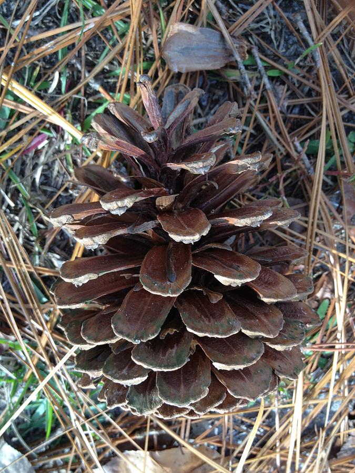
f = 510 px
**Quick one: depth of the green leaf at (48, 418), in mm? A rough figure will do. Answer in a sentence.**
Its depth is about 260 mm.

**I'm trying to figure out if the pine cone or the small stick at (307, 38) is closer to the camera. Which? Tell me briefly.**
Looks like the pine cone.

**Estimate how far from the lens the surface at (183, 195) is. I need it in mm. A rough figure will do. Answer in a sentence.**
The depth is 205 mm.

